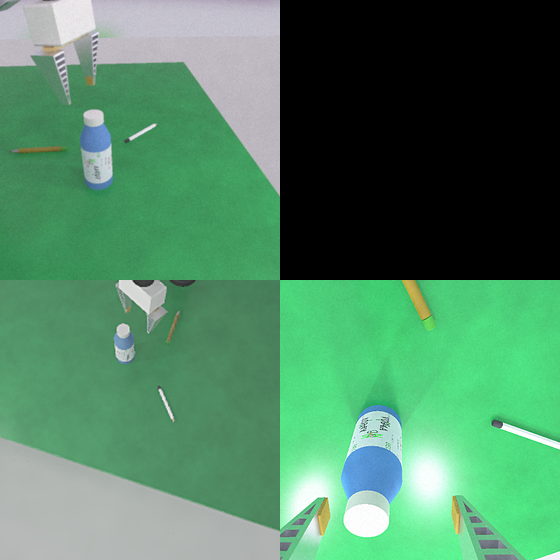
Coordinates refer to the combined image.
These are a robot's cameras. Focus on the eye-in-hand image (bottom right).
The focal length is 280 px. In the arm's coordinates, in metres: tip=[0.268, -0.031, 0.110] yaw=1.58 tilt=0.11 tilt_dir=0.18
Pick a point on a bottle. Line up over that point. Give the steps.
Bottle: pixel (373, 471)
Spot straight below the gripper: (394, 397)
Gap right in the image ≈ -0.015 m
Gap up in the image ≈ -0.013 m
Image right, in the arm's axes = (cos(yaw), sin(yaw)) = (cos(1.58), sin(1.58)) = (-0.009, 1.000)
Image up, in the arm's axes = (-sin(yaw), cos(yaw)) = (-1.000, -0.009)
Move = gap right * image right + gap up * image up = -0.015 * (-0.009, 1.000) + (-0.013) * (-1.000, -0.009) = (0.013, -0.015) m
New position = tip + move = (0.268, -0.031) + (0.013, -0.015) = (0.281, -0.046) m
Length of the move = sqrt(0.013^2 + (-0.015)^2) = 0.01985 m
Already lined up (within 0.02 m)? 0.01985 < 0.02, so yes
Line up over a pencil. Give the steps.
Pencil: pixel (530, 435)
Spot straight below the gripper: (394, 397)
Gap right in the image ≈ 0.148 m
Gap up in the image ≈ -0.046 m
Image right, in the arm's axes = (cos(yaw), sin(yaw)) = (cos(1.58), sin(1.58)) = (-0.009, 1.000)
Image up, in the arm's axes = (-sin(yaw), cos(yaw)) = (-1.000, -0.009)
Move = gap right * image right + gap up * image up = 0.148 * (-0.009, 1.000) + (-0.046) * (-1.000, -0.009) = (0.045, 0.148) m
New position = tip + move = (0.268, -0.031) + (0.045, 0.148) = (0.313, 0.117) m
Length of the move = sqrt(0.045^2 + 0.148^2) = 0.155 m
Already lined up (within 0.02 m)? 0.155 >= 0.02, so no
